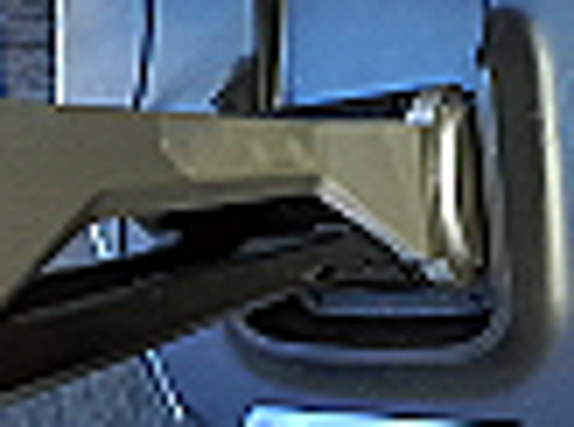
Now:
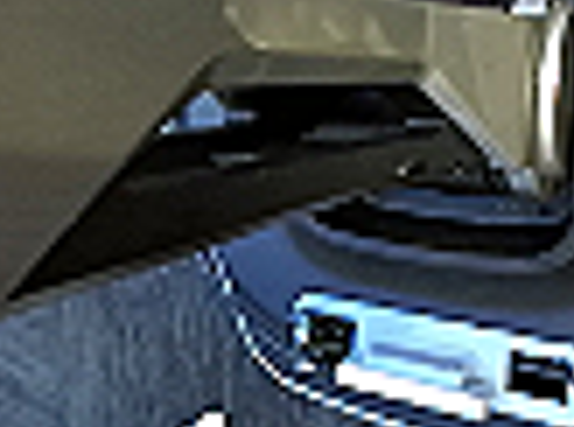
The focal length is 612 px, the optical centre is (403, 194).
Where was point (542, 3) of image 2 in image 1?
[430, 111]
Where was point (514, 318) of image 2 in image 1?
[456, 408]
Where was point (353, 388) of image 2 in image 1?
out of view
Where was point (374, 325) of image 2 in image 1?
out of view
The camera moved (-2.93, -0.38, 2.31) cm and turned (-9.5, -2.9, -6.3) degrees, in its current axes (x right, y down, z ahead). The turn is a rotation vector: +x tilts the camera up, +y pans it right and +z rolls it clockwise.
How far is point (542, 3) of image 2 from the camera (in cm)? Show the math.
In image 1: (430, 111)
Lens distortion: small
With the camera's turn undone = (430, 111) rotated by (9.5, 2.9, 6.3) degrees = (478, 9)
Shift in x = 478 - 542 = -64 px
Pixels from centre = 478 - 403 = 75 px
Depth = (focal length * move right - pixels from centre * move ahead) / shift = (612 * (-2.93) - 75 * 2.31) / (-64) = (-1793.16 - 173.25) / (-64) = -1966.41 / (-64) = 30.7 cm
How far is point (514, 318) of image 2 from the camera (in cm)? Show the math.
In image 1: (456, 408)
Lens distortion: small
With the camera's turn undone = (456, 408) rotated by (9.5, 2.9, 6.3) degrees = (467, 306)
Shift in x = 467 - 514 = -47 px
Pixels from centre = 467 - 403 = 64 px
Depth = (focal length * move right - pixels from centre * move ahead) / shift = (612 * (-2.93) - 64 * 2.31) / (-47) = (-1793.16 - 147.84) / (-47) = -1941 / (-47) = 41.3 cm
